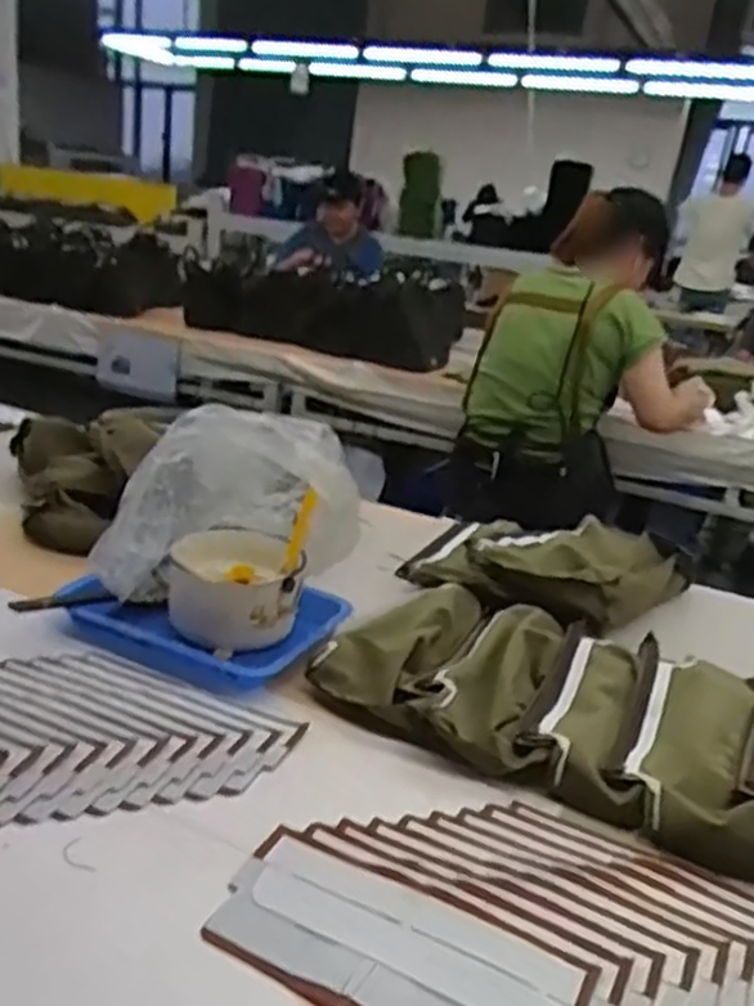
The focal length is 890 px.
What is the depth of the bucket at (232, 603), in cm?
94.3
